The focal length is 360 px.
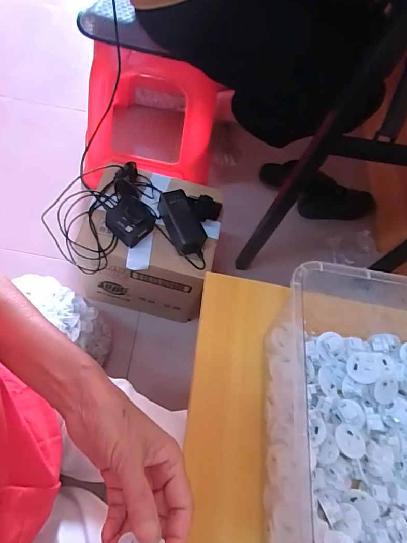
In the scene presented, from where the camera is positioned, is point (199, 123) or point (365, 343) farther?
point (199, 123)

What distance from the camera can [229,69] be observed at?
865mm

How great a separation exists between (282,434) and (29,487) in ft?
0.847

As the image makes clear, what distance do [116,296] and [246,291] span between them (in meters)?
0.513

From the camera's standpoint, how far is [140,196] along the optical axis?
73.1 centimetres

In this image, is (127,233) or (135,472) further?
(127,233)

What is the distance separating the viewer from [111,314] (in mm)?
965

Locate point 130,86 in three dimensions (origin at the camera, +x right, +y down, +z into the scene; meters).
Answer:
(-0.272, -0.669, 1.256)

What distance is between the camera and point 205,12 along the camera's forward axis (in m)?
0.688

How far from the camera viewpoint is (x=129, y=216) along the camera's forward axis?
0.697m

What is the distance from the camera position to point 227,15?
28.09 inches

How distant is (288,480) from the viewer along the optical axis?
1.182ft

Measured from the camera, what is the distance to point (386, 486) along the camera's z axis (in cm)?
40.3

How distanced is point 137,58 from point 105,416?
0.808 m

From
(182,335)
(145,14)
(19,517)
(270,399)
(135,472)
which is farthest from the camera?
(182,335)

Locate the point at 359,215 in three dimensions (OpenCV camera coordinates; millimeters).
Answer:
(507, -189, 1285)

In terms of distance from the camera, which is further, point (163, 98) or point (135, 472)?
point (163, 98)

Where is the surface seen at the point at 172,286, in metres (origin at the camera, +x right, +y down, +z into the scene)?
(-0.075, 0.033, 0.789)

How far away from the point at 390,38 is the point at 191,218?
16.66 inches

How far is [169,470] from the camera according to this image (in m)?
0.268

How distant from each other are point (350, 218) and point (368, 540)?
1.068 meters

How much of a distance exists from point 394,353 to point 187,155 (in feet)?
2.926

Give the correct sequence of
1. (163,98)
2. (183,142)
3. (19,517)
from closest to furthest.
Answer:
(19,517) < (183,142) < (163,98)
